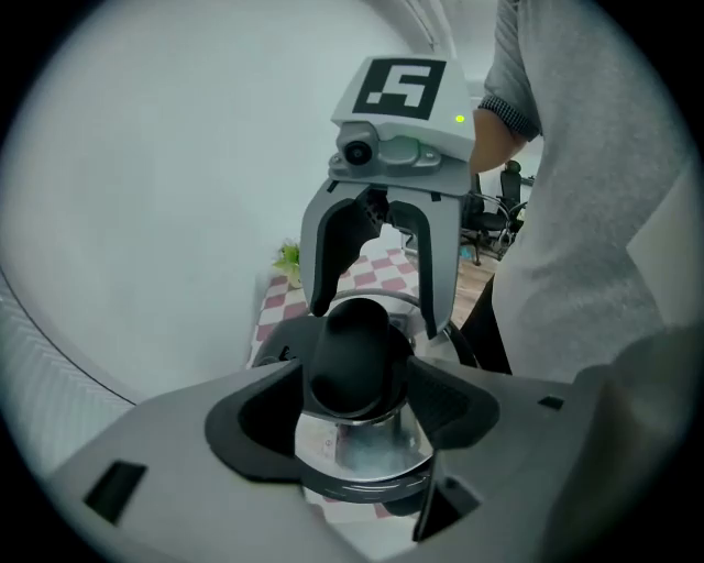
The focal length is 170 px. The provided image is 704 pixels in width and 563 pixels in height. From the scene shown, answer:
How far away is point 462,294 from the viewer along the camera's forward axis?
1.401 m

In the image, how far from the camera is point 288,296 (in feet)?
1.966

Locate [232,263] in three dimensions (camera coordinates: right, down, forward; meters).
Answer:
(-0.465, -0.059, 0.556)

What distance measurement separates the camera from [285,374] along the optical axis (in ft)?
0.233

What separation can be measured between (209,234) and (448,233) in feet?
2.209

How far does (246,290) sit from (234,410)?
2.394 feet

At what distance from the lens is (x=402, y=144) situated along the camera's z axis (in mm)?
102

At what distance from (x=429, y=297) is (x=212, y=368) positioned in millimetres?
834

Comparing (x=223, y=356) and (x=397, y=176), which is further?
(x=223, y=356)

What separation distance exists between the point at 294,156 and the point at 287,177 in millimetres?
102

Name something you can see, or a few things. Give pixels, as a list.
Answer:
- small green light (460, 119)

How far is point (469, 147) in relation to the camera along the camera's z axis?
3.47 inches

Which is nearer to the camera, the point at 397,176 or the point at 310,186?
the point at 397,176

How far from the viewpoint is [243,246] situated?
1.888 ft

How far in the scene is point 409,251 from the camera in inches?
75.31

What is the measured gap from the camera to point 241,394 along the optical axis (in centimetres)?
4.4

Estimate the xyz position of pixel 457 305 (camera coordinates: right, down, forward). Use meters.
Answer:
(0.920, 0.237, 1.322)

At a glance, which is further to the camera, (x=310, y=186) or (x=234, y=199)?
(x=310, y=186)
